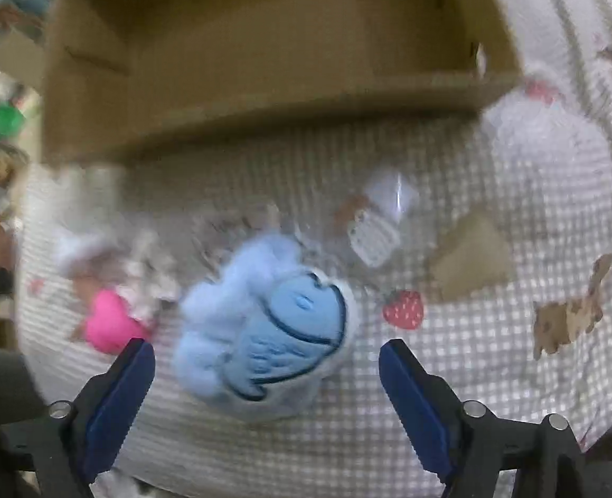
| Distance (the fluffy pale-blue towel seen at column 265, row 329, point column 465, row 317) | 10.2cm. |
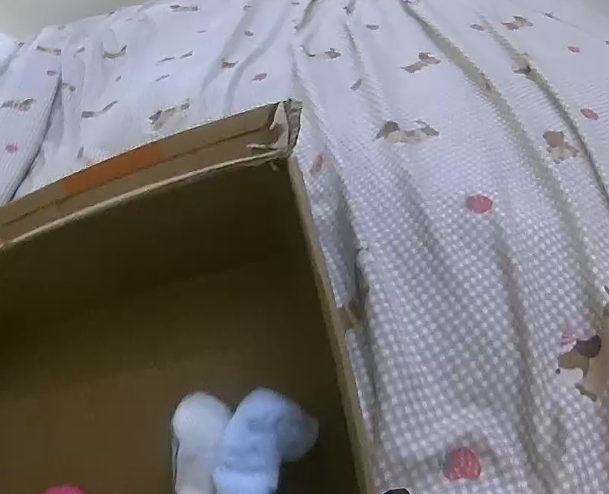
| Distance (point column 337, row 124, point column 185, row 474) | 39.8cm. |
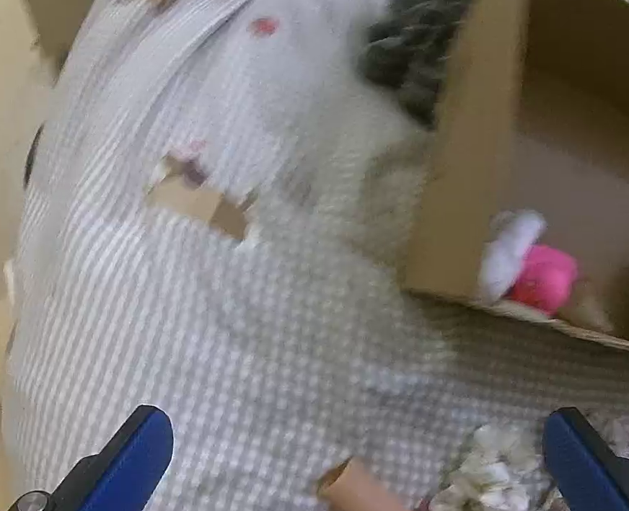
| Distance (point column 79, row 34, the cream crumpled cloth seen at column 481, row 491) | 47.2cm. |
